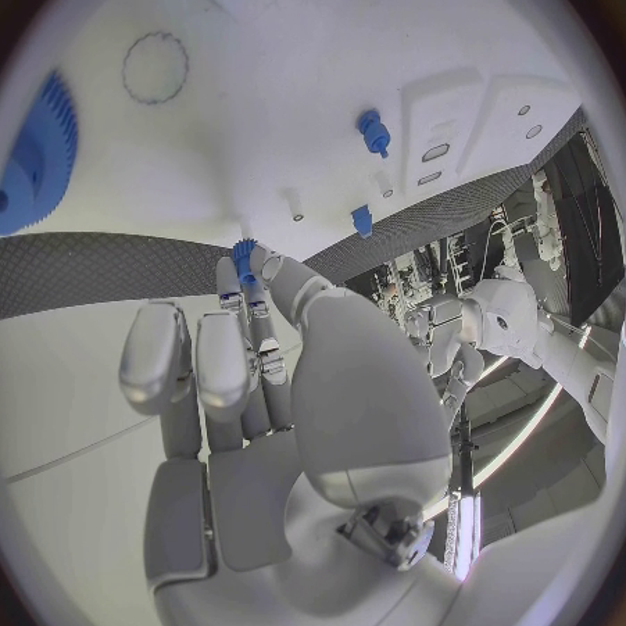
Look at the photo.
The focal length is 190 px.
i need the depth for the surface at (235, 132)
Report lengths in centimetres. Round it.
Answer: 7cm
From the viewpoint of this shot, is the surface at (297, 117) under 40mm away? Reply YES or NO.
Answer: NO
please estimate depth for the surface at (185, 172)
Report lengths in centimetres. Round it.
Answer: 7cm
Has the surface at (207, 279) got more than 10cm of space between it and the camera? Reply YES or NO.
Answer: YES
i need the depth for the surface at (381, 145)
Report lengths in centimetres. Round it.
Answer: 9cm
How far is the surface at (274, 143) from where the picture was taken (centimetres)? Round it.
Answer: 8cm
